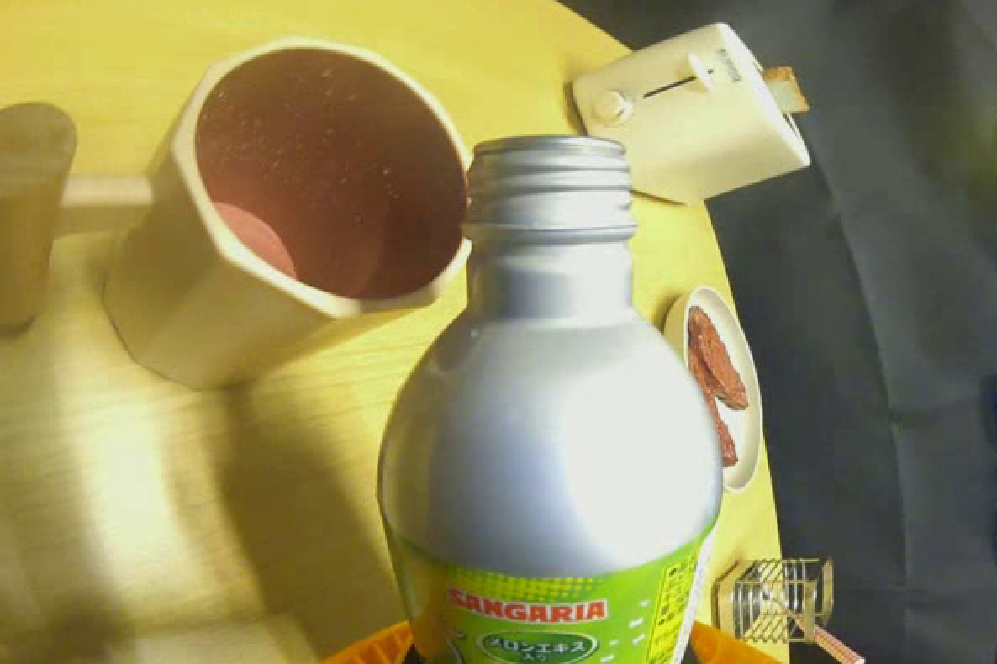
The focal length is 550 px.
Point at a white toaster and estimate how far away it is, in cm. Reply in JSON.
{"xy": [693, 111], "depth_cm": 35.5}
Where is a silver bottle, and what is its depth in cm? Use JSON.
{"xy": [550, 456], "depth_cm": 7.8}
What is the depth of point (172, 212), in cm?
9.8
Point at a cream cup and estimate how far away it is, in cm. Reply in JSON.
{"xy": [286, 212], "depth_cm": 19.7}
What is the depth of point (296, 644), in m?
0.185
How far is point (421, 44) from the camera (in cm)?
31.9
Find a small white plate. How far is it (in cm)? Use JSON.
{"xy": [745, 380], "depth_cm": 53.8}
